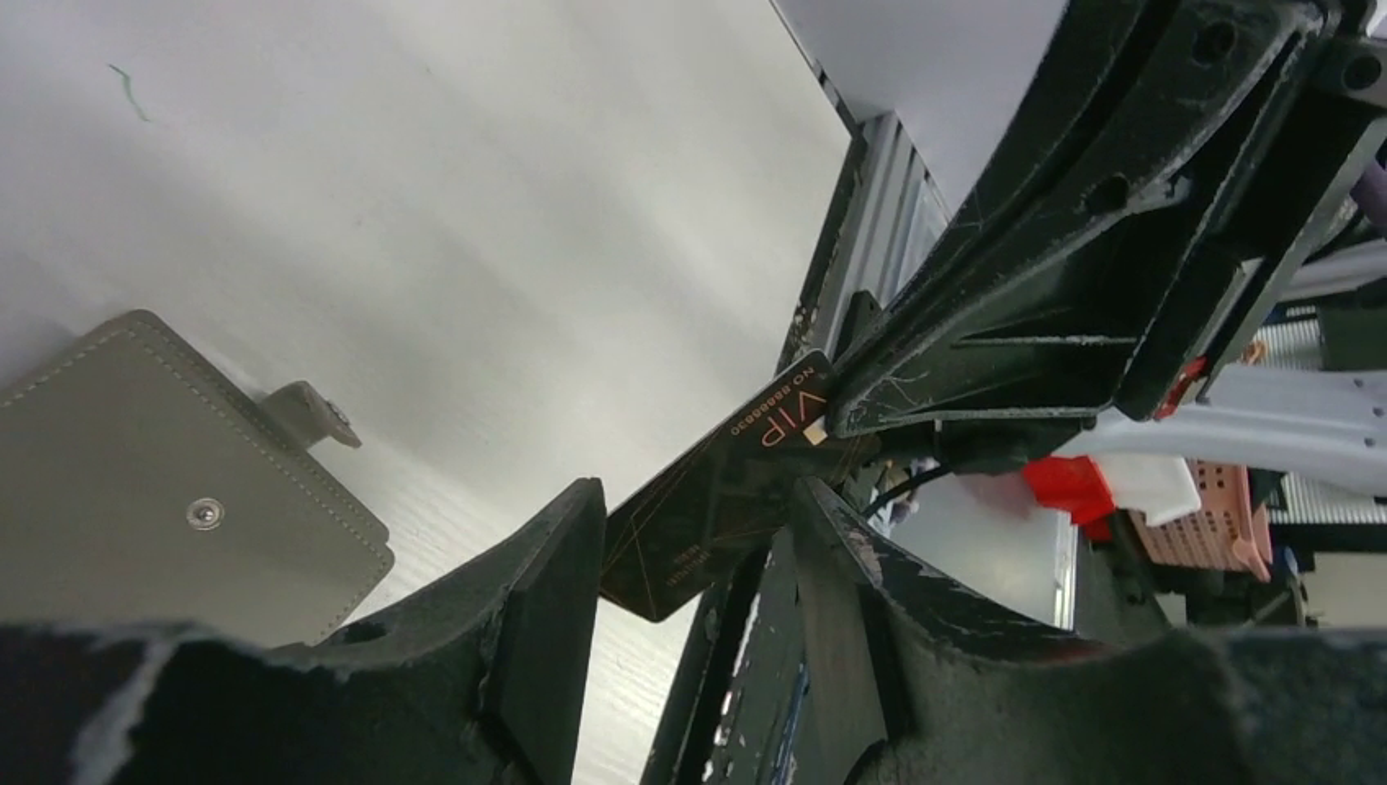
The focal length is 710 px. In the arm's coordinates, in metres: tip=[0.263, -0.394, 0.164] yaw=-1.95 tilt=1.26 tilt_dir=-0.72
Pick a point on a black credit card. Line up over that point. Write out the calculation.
Black credit card: at (705, 514)
Where the gripper would land: (386, 515)
Offset right in the image ≈ 0.028 m
Offset up in the image ≈ -0.004 m
Image right, in the arm's axes = (cos(yaw), sin(yaw)) = (cos(-1.95), sin(-1.95)) = (-0.370, -0.929)
Image up, in the arm's axes = (-sin(yaw), cos(yaw)) = (0.929, -0.370)
Move = offset right · image right + offset up · image up = 0.028 · (-0.370, -0.929) + (-0.004) · (0.929, -0.370) = (-0.014, -0.025) m
Target = tip + move = (0.263, -0.394) + (-0.014, -0.025) = (0.249, -0.419) m
Length of the move = √((-0.014)² + (-0.025)²) = 0.029 m
Lined up already (within 0.02 m)? 0.029 ≥ 0.02, so no
